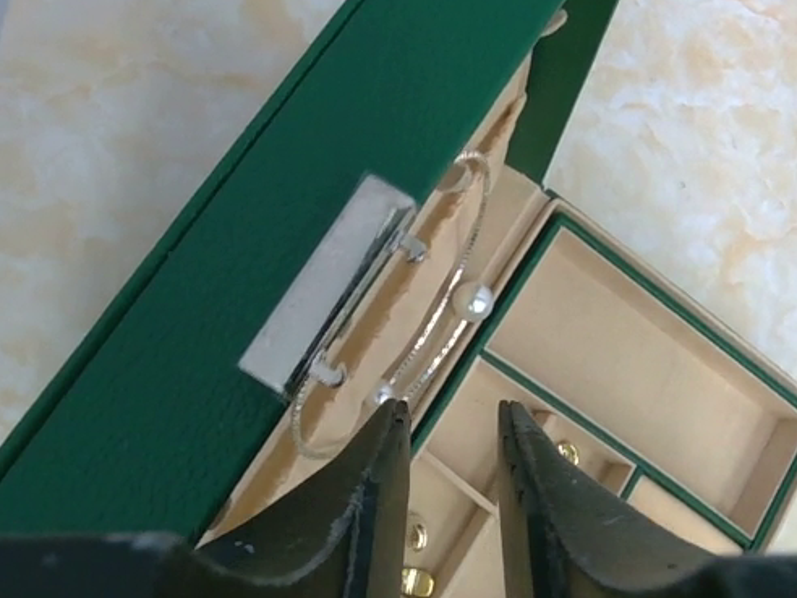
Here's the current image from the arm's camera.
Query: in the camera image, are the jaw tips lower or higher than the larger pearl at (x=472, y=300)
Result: lower
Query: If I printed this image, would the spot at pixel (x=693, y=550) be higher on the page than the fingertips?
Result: no
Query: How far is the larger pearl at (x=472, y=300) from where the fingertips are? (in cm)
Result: 11.8 centimeters
